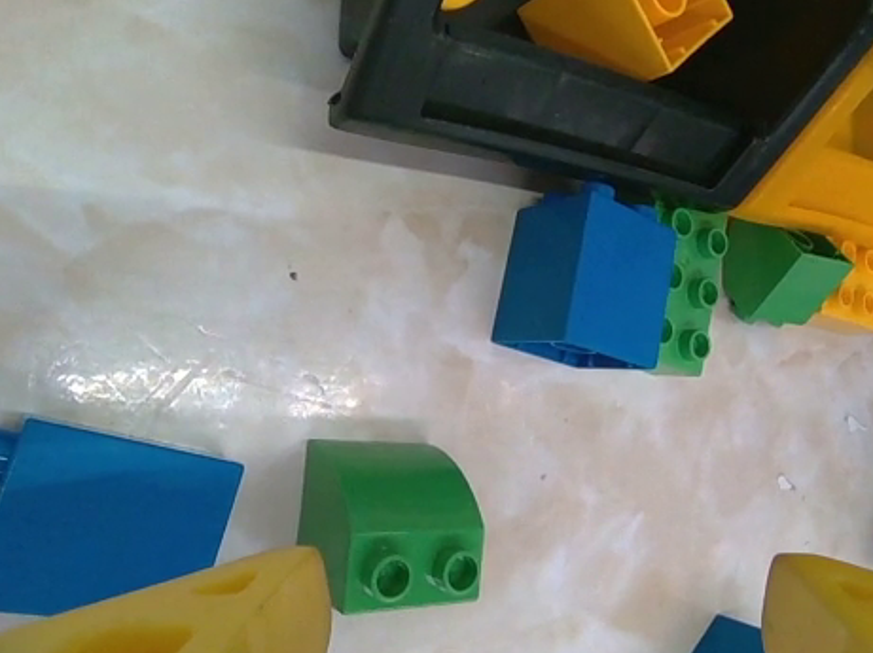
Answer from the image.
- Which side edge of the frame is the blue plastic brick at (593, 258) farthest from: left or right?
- Left.
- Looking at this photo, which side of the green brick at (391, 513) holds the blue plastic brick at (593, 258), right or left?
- Right.
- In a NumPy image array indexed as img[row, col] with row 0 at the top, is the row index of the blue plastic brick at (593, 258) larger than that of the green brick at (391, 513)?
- No.
